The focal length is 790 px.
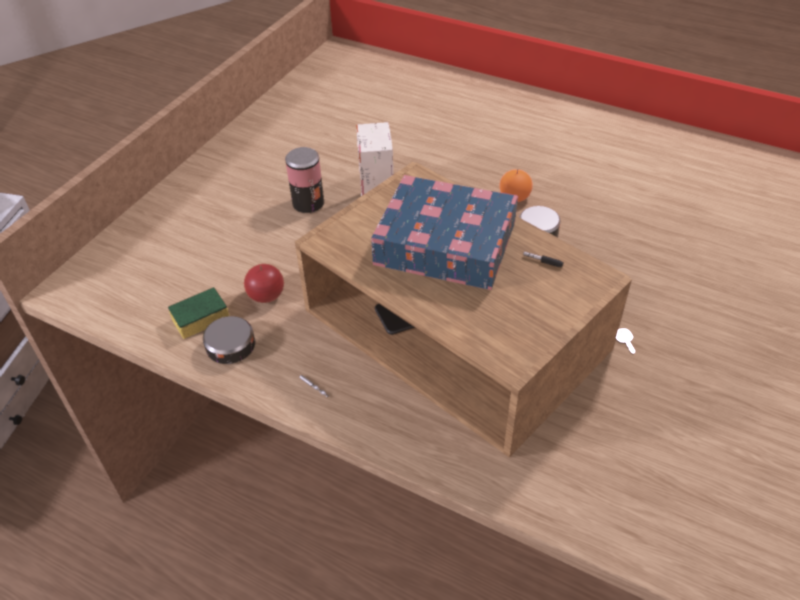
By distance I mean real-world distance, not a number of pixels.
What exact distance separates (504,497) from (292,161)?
2.488ft

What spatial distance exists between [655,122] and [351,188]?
0.72 meters

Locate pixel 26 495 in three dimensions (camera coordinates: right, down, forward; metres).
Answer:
(-0.937, 0.491, 1.986)

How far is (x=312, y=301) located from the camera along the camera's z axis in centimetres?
140.0

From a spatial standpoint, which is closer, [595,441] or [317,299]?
[595,441]

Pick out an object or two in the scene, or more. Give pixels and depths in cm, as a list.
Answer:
- box [445, 231]: 121.8 cm
- can [305, 180]: 153.9 cm

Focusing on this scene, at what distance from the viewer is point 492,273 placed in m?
1.18

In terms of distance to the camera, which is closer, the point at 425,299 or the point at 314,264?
the point at 425,299

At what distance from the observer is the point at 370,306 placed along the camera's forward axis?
1.41 m

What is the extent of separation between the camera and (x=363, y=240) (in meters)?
1.30

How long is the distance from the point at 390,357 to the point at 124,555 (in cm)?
97.8

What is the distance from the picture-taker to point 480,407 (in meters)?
1.25

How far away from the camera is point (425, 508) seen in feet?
6.34

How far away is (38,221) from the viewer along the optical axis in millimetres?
1430

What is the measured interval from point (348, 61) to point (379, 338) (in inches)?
37.39

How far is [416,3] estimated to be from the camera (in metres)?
3.77

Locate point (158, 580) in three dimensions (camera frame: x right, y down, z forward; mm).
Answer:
(-557, 647, 1824)
